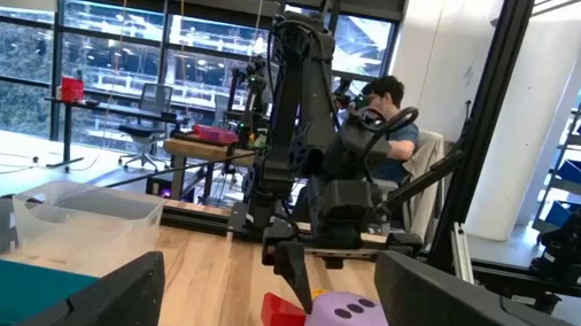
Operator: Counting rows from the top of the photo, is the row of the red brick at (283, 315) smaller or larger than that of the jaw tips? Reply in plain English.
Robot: The row number is larger for the red brick at (283, 315).
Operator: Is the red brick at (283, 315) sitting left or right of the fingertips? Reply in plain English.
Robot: The red brick at (283, 315) lies to the gripper's right.
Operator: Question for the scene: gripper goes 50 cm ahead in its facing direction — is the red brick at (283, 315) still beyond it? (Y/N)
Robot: N
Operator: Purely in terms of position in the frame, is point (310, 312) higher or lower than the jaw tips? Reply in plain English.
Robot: Point (310, 312) is lower in the frame.
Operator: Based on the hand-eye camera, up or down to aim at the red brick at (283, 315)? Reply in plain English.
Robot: Pointing the TCP at the red brick at (283, 315) means moving it in the image down.
